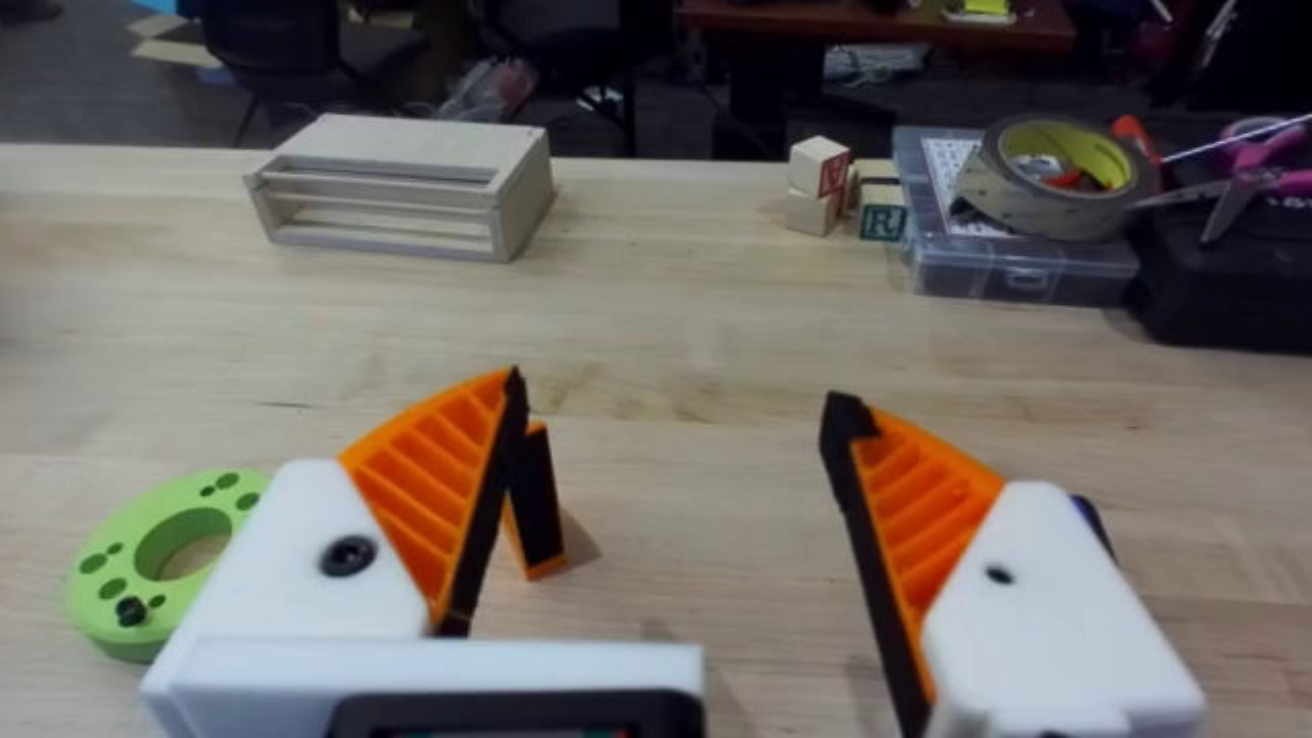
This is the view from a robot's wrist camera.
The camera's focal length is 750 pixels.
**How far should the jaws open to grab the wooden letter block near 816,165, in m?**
~0.038 m

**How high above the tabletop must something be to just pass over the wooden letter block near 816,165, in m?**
~0.059 m

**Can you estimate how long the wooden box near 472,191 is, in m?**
~0.206 m

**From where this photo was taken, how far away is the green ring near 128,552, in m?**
~0.315 m

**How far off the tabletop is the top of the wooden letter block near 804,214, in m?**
~0.027 m

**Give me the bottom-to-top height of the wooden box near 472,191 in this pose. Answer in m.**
~0.054 m

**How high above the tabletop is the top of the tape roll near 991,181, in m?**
~0.073 m

